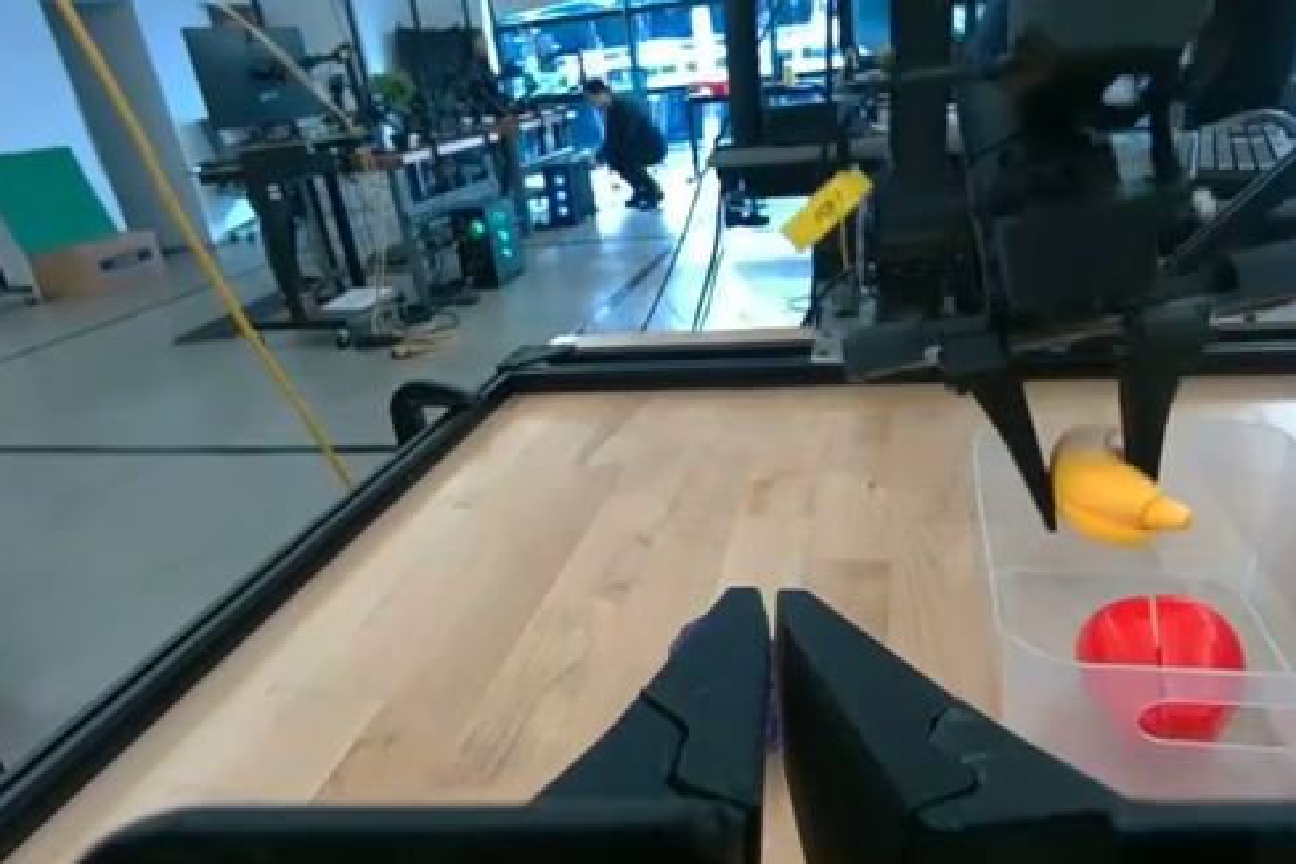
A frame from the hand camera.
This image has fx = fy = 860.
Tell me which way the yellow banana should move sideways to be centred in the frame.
left

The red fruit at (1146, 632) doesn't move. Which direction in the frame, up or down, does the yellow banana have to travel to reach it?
down

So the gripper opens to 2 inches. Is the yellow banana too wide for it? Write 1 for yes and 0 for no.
0

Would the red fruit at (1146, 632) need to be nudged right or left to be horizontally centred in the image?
left

